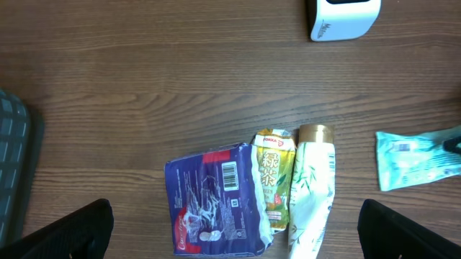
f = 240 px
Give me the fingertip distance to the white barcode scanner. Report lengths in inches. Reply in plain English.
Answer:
The distance from the fingertips to the white barcode scanner is 13.6 in.
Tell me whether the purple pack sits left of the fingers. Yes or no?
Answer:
yes
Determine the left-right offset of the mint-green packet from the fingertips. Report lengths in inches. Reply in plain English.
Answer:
The horizontal offset in the image from the tool tip to the mint-green packet is 10.7 in right.
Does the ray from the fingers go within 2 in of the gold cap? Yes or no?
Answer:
no
